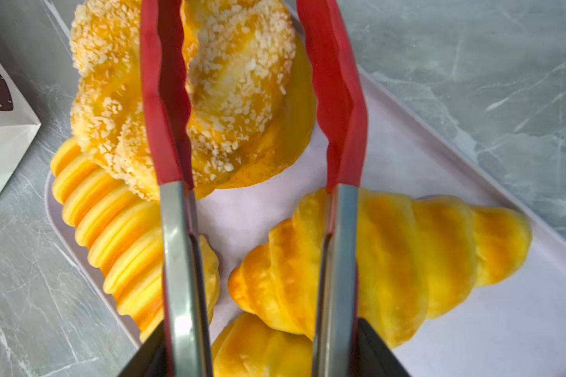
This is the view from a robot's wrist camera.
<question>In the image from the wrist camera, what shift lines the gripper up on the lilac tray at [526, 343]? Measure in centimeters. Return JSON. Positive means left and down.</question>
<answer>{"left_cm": -13.3, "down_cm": 6.2}</answer>
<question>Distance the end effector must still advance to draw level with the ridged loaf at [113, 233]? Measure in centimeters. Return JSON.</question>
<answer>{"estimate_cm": 8.2}</answer>
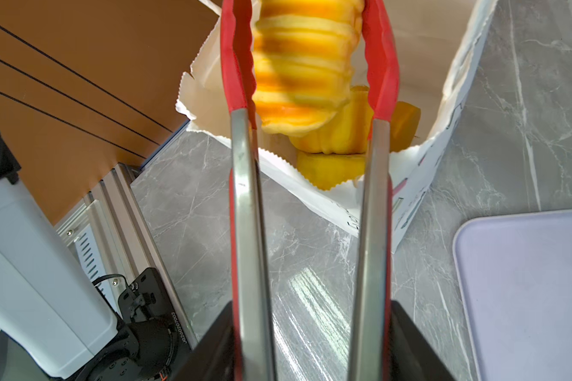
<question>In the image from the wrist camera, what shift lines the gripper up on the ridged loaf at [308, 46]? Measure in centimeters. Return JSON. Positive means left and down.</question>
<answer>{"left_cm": 0.3, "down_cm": -7.0}</answer>
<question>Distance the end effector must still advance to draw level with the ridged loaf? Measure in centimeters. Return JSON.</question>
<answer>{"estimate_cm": 6.6}</answer>
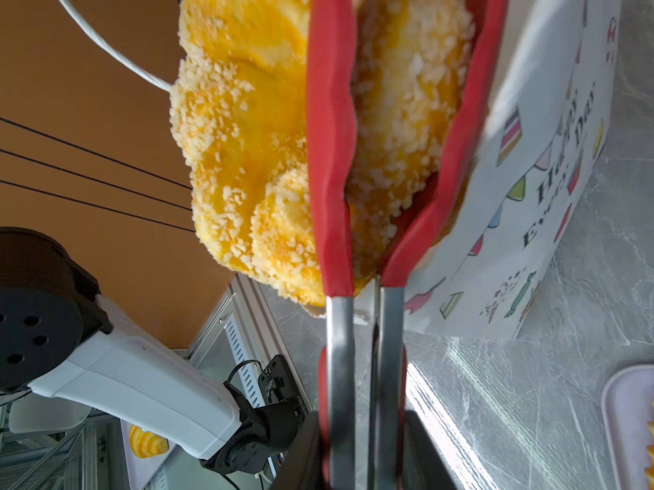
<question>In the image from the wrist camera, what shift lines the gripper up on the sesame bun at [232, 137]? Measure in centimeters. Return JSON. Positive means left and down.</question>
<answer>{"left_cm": 4.3, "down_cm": -7.8}</answer>
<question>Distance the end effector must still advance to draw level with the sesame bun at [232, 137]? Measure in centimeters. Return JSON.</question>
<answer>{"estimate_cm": 3.8}</answer>
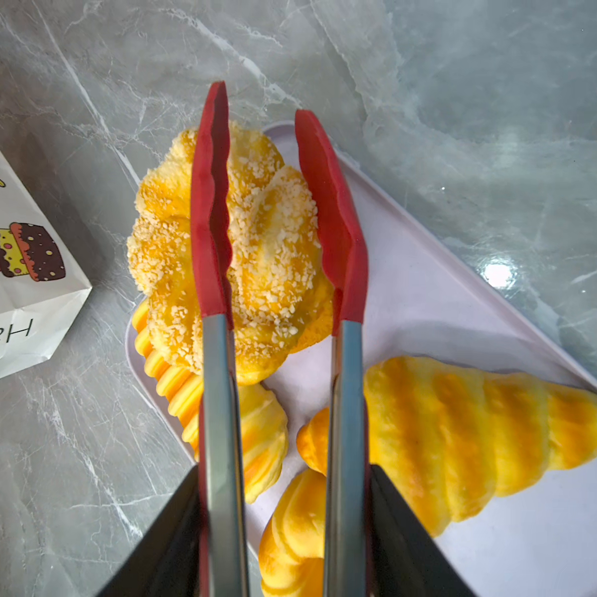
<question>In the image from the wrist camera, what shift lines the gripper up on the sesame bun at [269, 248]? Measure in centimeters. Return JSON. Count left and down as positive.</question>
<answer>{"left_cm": 0.9, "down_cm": -3.8}</answer>
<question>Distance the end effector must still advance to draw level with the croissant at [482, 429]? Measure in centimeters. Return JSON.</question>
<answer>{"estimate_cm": 4.7}</answer>
